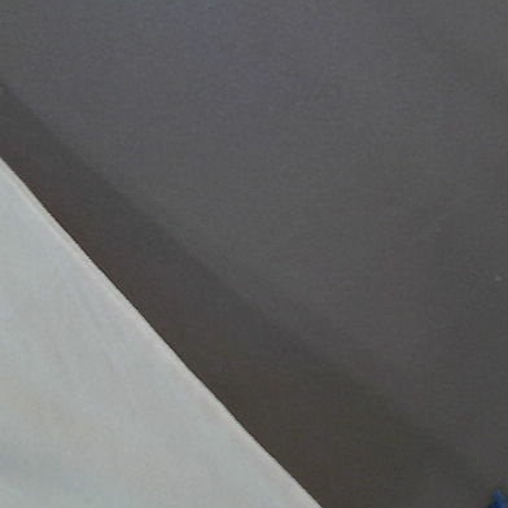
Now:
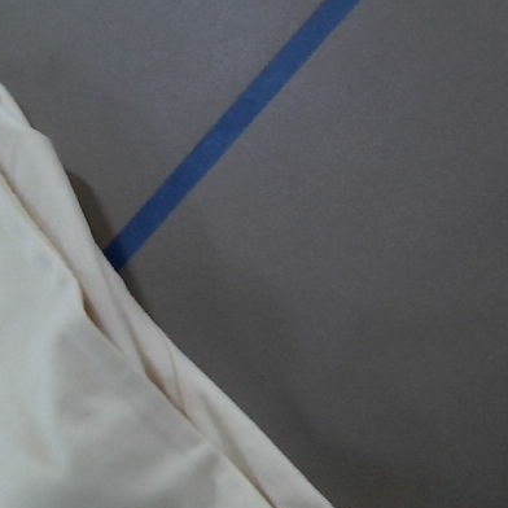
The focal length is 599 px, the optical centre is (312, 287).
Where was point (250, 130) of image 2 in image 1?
out of view
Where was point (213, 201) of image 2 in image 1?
out of view
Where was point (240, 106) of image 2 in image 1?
out of view
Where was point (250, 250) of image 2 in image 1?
out of view
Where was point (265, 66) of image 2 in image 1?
out of view
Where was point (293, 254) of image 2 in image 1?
out of view
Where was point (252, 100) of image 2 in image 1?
out of view
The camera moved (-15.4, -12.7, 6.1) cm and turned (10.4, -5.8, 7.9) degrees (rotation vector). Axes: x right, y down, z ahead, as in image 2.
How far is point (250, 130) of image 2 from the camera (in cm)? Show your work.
Match in image 1: out of view, so can't triangulate
Depth by eye: about 20.6 cm
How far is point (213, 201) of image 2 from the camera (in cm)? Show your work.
Match in image 1: out of view, so can't triangulate
Depth by eye: about 20.5 cm
